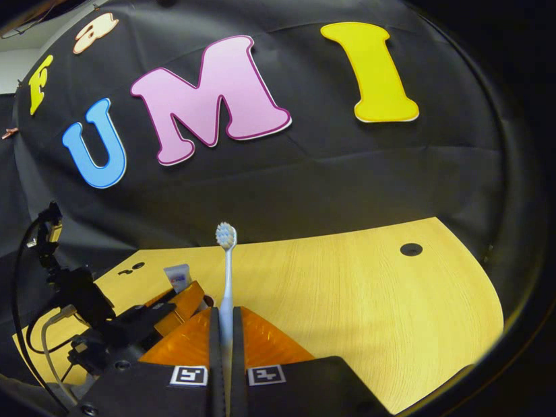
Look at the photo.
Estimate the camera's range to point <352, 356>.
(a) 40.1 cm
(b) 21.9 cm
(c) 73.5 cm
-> b
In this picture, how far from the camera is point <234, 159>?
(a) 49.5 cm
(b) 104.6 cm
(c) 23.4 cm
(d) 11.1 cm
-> a
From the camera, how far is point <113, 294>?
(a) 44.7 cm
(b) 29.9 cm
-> a
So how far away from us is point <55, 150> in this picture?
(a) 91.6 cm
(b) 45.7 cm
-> b
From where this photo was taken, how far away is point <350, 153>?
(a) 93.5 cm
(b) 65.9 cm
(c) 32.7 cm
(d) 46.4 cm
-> d
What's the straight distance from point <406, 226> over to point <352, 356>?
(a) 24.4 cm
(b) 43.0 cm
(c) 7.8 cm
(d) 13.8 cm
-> b
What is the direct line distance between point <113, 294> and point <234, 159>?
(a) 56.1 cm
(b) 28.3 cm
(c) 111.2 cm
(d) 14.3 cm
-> a
